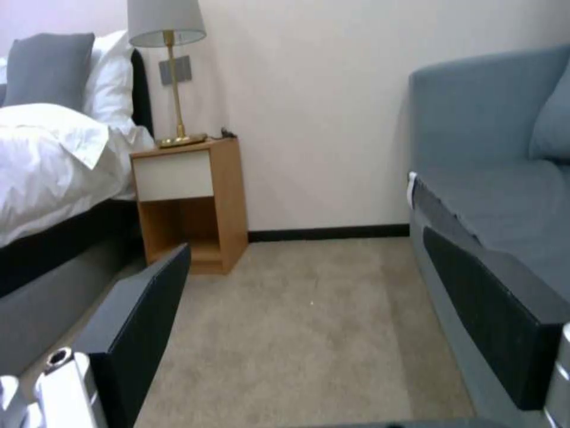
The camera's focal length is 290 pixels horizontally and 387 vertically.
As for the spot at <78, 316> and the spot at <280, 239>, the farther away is the spot at <280, 239>.
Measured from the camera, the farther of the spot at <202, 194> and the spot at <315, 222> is the spot at <315, 222>.
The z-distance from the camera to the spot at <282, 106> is 1.42 meters.
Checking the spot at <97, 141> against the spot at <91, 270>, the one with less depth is the spot at <97, 141>.
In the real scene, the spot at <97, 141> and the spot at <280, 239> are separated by 0.89 meters, point to point.
